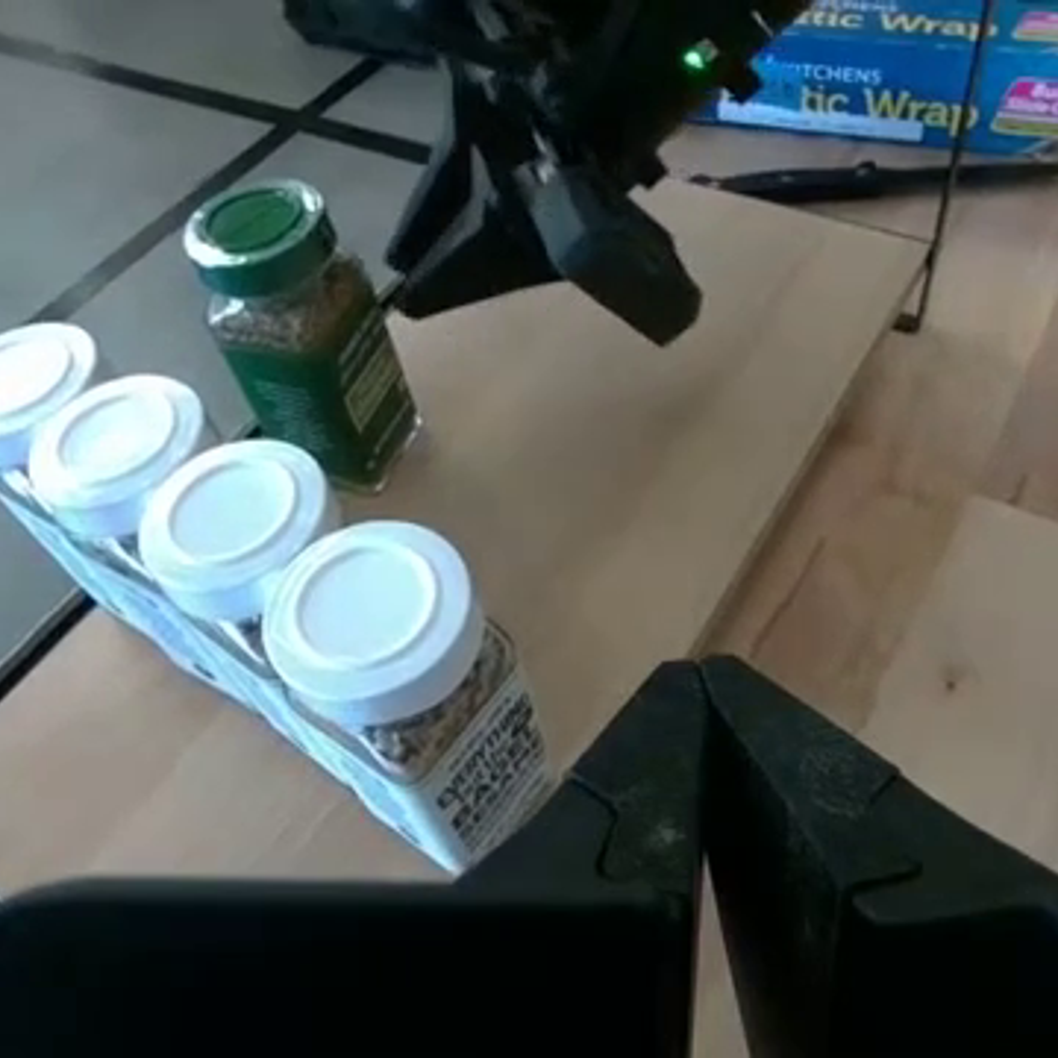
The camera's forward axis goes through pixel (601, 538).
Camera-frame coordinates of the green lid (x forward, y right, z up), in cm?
(28.4, -10.3, 8.9)
